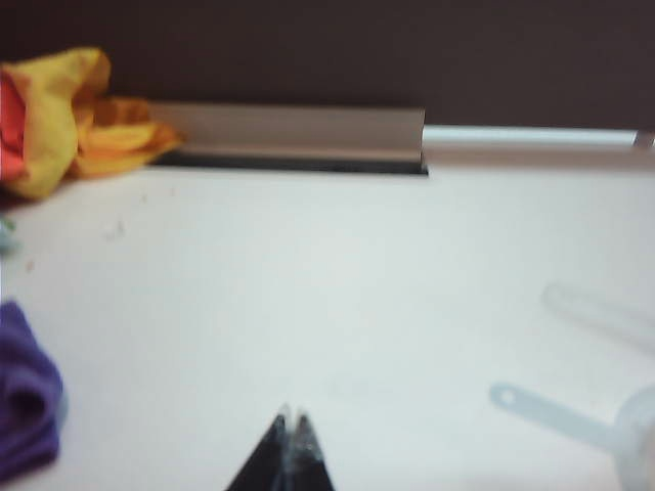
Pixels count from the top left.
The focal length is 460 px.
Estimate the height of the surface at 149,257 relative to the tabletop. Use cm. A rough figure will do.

0

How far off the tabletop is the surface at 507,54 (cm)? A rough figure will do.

12

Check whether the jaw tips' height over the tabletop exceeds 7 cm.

yes

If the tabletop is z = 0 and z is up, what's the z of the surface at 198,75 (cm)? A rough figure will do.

9

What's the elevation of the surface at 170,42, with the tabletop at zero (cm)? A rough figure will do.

13

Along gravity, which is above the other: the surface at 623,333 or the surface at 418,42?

surface at 418,42

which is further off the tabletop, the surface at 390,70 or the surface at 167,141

surface at 390,70

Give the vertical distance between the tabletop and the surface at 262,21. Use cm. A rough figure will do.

15

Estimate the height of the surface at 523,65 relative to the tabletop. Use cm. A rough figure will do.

11

